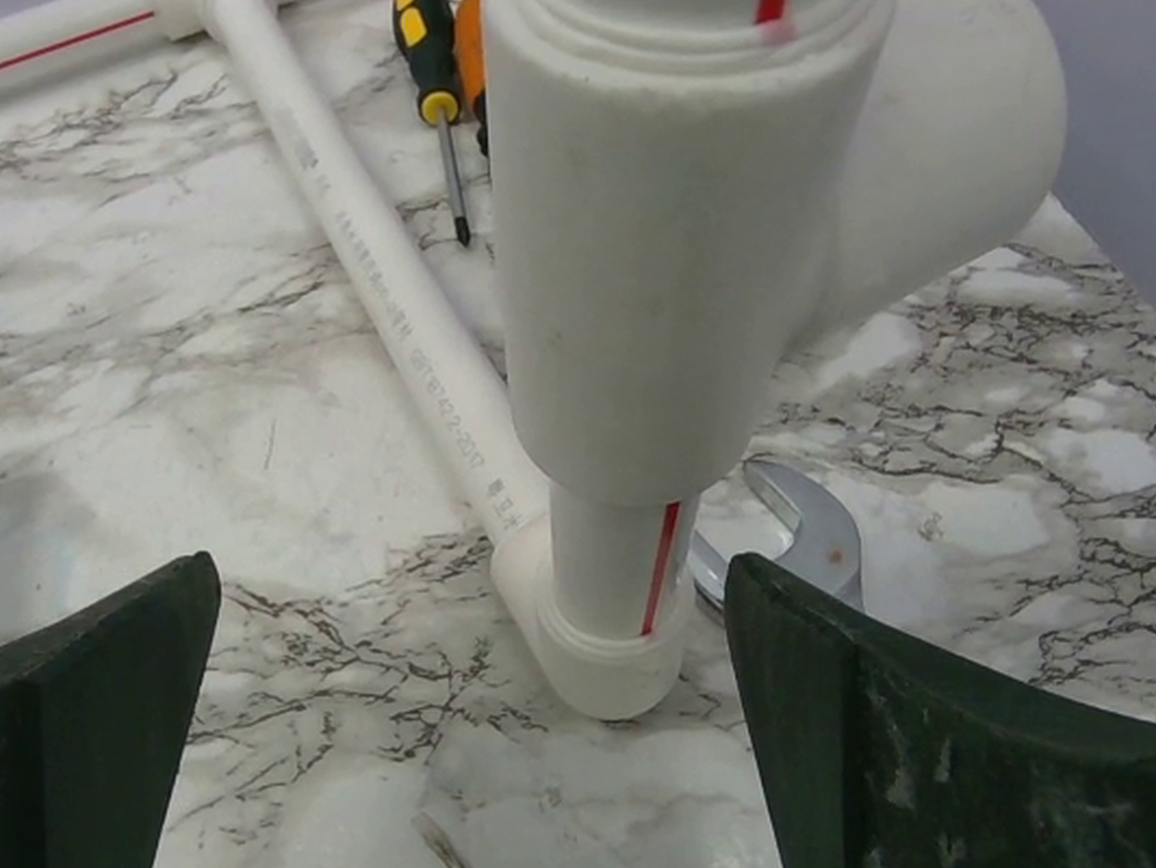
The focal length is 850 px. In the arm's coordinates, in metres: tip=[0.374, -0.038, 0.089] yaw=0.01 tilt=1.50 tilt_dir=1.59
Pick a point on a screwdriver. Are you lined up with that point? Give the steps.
Screwdriver: pixel (421, 16)
Spot straight below the gripper: (507, 724)
Error right in the picture: about -0.030 m
Error up in the picture: about 0.285 m
Picture right, in the arm's axes = (cos(yaw), sin(yaw)) = (cos(0.01), sin(0.01)) = (1.000, 0.010)
Picture up, in the arm's axes = (-sin(yaw), cos(yaw)) = (-0.010, 1.000)
Move = error right * picture right + error up * picture up = -0.030 * (1.000, 0.010) + 0.285 * (-0.010, 1.000) = (-0.033, 0.285) m
Target = tip + move = (0.374, -0.038) + (-0.033, 0.285) = (0.341, 0.247) m
Distance to move = sqrt((-0.033)^2 + 0.285^2) = 0.287 m
Lined up (within 0.02 m)? 0.287 >= 0.02, so no
